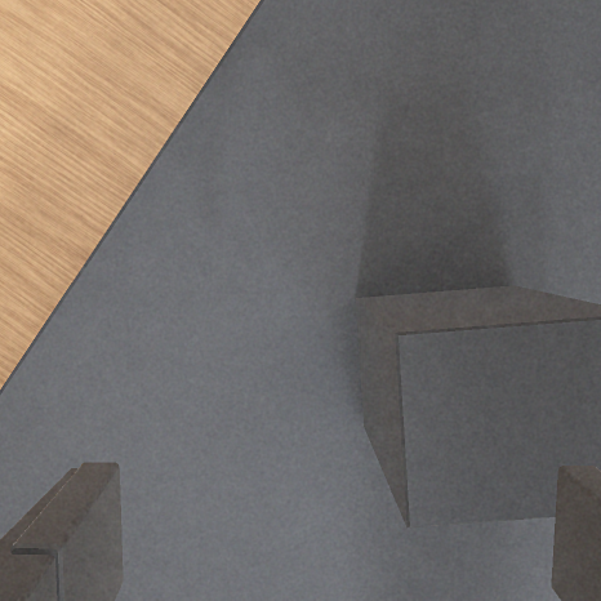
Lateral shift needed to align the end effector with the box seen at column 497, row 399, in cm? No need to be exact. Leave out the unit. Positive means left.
-5

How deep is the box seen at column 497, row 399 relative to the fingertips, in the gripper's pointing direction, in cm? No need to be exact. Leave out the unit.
5

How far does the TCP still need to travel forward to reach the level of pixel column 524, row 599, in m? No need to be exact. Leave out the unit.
0.15

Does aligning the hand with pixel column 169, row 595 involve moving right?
No

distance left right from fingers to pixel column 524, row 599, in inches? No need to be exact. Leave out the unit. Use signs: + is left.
-4

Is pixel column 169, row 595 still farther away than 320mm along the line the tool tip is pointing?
No

